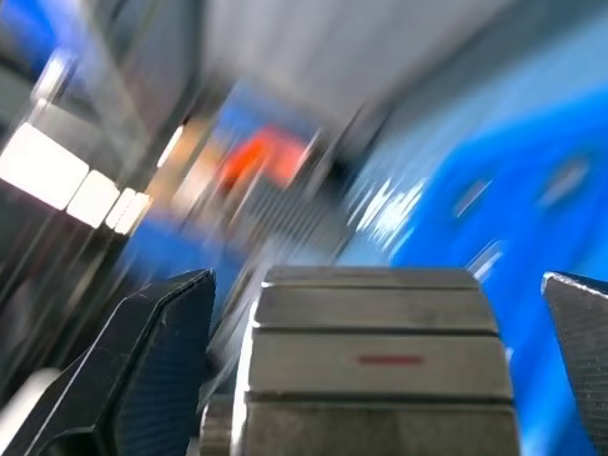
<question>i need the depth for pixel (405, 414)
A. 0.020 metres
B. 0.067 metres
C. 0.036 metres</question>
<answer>B.</answer>
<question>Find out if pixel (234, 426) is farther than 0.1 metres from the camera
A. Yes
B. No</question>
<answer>B.</answer>
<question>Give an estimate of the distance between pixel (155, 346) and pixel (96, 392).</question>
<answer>0.012 metres</answer>
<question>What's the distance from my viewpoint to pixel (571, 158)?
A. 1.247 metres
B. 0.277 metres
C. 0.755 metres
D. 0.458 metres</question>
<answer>B.</answer>
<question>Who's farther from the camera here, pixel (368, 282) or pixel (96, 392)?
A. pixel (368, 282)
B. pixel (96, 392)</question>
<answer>A.</answer>
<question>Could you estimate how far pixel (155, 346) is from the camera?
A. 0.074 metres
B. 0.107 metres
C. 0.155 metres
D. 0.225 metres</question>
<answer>A.</answer>
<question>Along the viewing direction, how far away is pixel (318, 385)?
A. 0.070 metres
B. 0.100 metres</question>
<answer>A.</answer>
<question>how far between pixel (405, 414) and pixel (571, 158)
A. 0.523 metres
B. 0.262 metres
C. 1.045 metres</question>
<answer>B.</answer>
